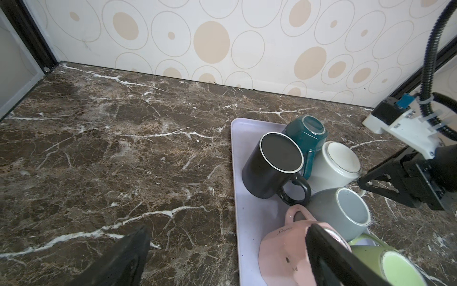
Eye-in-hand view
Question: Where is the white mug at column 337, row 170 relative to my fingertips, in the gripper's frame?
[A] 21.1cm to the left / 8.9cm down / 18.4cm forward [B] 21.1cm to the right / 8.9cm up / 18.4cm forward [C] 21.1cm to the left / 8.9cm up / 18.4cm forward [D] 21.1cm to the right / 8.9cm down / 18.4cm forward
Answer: D

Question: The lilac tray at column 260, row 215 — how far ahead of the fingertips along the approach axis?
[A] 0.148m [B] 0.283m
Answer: A

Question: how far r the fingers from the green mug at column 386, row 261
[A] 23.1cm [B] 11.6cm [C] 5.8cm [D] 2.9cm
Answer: A

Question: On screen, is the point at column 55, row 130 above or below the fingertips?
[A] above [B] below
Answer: A

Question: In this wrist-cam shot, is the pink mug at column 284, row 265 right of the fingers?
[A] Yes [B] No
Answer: A

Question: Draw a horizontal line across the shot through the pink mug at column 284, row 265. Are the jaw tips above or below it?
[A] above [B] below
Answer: A

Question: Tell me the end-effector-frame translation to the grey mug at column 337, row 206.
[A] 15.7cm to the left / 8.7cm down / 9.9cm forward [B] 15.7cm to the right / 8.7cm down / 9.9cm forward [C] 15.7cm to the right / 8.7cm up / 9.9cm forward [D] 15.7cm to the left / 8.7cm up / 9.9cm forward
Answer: B

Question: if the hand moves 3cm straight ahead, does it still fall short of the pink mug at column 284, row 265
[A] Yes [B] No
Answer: A

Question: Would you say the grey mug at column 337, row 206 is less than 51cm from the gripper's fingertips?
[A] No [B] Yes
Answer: B

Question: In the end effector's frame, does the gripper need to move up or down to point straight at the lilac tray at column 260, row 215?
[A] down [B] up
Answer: A

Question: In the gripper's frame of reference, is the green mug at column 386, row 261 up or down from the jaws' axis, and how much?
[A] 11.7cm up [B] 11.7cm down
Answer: B

